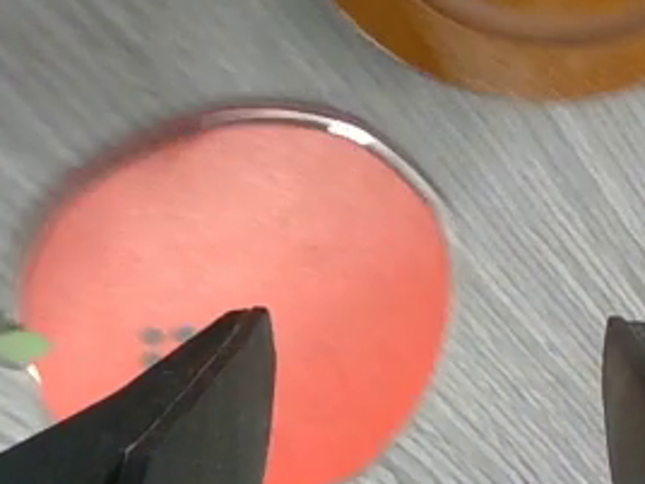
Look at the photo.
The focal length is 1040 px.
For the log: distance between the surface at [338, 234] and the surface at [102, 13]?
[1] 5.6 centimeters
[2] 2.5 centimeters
[1] 5.6 centimeters
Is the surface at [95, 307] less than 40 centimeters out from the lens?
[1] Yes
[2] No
[1] Yes
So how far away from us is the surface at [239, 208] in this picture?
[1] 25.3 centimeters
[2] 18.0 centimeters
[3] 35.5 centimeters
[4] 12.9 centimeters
[2] 18.0 centimeters
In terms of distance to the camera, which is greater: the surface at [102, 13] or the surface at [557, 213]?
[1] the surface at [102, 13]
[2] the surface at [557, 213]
[2] the surface at [557, 213]
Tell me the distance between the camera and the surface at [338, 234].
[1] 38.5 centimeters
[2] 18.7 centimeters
[2] 18.7 centimeters
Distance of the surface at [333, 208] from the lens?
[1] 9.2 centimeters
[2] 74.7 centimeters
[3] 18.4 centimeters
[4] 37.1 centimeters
[3] 18.4 centimeters
